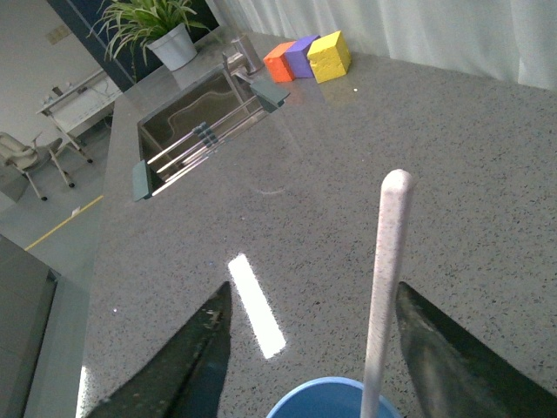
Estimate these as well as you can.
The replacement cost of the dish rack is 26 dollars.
Q: If you measured straight from pixel (301, 176) to the potted plant at (162, 30) with a ruler, what would you get? A rough figure will do. Answer in a sentence.
A: The distance of pixel (301, 176) from the potted plant at (162, 30) is about 111 cm.
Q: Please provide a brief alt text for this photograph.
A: Robot gripper above a speckled grey countertop
Q: Where along the depth axis is the sink at (204, 113), counting from the camera? A rough figure will do. Answer in a sentence.
A: The distance from the camera to the sink at (204, 113) is 98 cm.
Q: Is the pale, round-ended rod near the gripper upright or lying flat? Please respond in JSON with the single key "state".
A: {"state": "upright"}
Q: Let me check the distance from the stick at (382, 287) to the sink at (204, 113). A rough figure will do. Answer in a sentence.
A: From the stick at (382, 287) to the sink at (204, 113) it is 97 cm.
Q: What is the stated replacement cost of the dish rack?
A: 26 dollars
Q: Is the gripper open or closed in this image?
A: Open
Q: camera to the potted plant at (162, 30) distance pls
A rough figure will do. Answer in a sentence.
A: In camera coordinates, the potted plant at (162, 30) has a depth of 128 cm.
